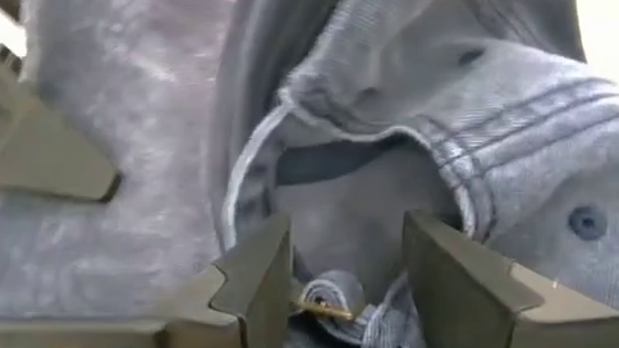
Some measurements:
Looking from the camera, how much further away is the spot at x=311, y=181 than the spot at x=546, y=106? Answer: about 3 cm
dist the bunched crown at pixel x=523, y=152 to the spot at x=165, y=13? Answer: about 11 cm
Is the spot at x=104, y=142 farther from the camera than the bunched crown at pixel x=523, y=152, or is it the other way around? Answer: the spot at x=104, y=142
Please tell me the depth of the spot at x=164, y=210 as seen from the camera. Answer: about 13 cm
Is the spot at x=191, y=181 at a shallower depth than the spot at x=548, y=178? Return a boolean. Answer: false
